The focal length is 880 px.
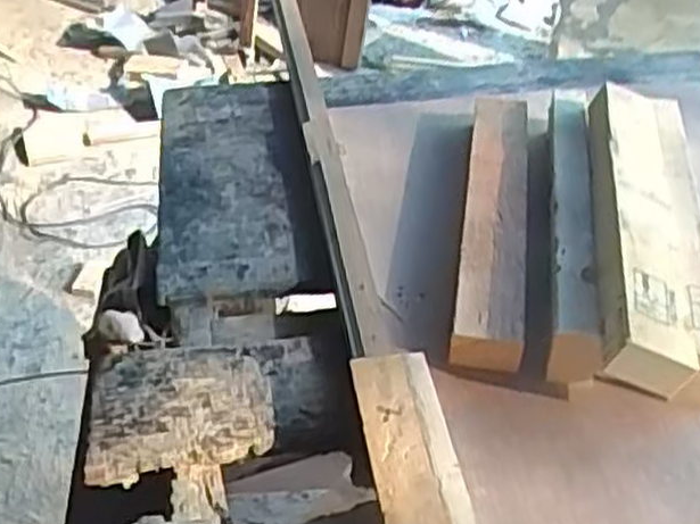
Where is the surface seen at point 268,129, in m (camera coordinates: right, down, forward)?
(-0.105, -0.170, 1.126)

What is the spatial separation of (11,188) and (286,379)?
2.276 meters

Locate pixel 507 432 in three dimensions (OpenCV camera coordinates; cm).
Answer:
(13.1, 14.3, 73.9)

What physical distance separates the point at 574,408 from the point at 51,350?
5.259 feet

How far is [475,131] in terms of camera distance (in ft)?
3.420

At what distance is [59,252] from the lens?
2404 mm

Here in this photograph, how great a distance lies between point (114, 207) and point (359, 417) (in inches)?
80.31

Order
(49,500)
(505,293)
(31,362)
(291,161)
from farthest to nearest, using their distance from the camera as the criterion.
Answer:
1. (31,362)
2. (49,500)
3. (291,161)
4. (505,293)

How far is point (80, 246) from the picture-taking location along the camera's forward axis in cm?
244.4

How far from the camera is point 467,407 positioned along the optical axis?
2.483 feet

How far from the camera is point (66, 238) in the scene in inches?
97.48

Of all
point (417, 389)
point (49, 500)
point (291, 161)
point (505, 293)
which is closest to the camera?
point (417, 389)

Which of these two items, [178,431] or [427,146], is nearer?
[178,431]

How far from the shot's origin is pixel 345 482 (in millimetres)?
1010

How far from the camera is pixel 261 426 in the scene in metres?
0.735

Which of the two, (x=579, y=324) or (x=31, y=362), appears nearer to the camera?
(x=579, y=324)

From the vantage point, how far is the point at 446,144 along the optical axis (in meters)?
1.087

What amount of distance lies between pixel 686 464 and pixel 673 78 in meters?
0.705

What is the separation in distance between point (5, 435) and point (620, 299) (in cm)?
150.5

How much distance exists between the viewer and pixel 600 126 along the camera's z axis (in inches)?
37.71

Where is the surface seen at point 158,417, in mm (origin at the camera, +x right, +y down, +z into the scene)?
(-164, 134, 749)

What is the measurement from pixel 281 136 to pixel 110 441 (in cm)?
50.0

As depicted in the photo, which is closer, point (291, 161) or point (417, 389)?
point (417, 389)
